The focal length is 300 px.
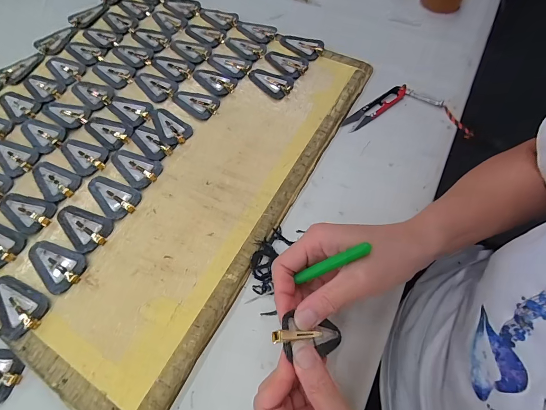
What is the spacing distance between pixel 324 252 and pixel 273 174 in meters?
0.142

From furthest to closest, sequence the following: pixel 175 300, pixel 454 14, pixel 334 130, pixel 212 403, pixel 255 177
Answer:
pixel 454 14 > pixel 334 130 > pixel 255 177 > pixel 175 300 > pixel 212 403

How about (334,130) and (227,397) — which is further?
(334,130)

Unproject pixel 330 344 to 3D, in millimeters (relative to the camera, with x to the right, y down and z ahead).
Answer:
(46, 111, 241)

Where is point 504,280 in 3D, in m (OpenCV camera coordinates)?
(0.184, 0.060, 0.241)

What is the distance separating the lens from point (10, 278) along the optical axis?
0.304 m

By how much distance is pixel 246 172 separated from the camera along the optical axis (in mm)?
355

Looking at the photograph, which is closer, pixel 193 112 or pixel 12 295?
pixel 12 295

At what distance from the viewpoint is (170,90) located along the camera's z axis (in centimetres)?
41.7

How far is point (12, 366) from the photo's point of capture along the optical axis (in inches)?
10.87

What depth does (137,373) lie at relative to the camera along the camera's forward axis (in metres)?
0.263

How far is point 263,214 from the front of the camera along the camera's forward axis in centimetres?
33.1

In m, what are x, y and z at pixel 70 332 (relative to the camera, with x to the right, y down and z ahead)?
(-0.187, 0.118, 0.281)

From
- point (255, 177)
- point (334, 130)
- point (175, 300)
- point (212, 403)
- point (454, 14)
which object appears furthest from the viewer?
point (454, 14)

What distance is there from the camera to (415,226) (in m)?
0.255

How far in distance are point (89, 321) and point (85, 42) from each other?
420 millimetres

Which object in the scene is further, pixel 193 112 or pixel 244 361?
pixel 193 112

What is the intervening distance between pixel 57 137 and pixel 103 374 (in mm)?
285

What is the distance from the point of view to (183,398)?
0.263 m

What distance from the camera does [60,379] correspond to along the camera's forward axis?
0.263 metres

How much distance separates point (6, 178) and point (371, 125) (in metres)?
0.451

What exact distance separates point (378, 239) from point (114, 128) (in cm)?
34.4

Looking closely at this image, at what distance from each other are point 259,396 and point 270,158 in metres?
0.246
